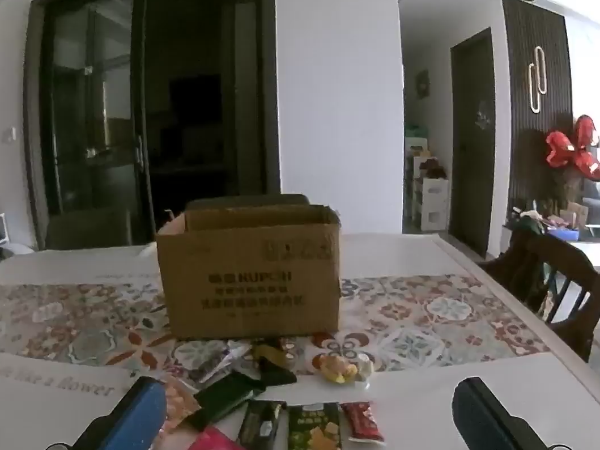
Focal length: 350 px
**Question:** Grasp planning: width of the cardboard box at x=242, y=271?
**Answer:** 224 mm.

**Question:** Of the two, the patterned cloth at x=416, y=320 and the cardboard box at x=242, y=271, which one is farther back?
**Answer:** The patterned cloth.

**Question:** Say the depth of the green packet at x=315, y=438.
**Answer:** 282 mm.

